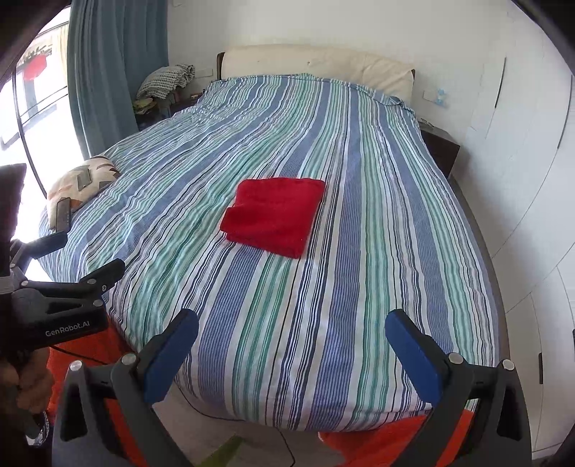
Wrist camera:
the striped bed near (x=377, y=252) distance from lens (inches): 18.2
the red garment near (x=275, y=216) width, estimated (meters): 0.206
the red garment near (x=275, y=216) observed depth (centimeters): 49.4
